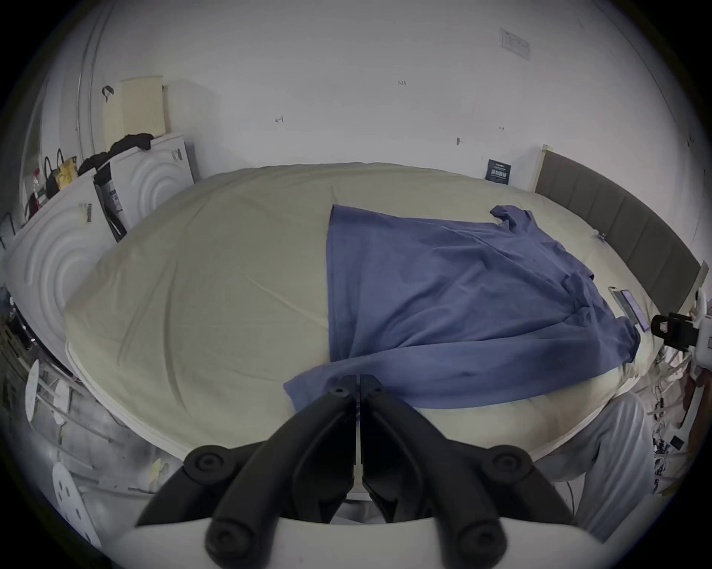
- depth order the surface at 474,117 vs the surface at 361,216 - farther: surface at 474,117
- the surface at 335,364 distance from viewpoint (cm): 18.1
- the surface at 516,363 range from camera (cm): 17.6
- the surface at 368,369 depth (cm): 17.6
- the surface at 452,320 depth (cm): 21.6
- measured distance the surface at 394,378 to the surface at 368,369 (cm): 2.5
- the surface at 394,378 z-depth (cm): 17.3
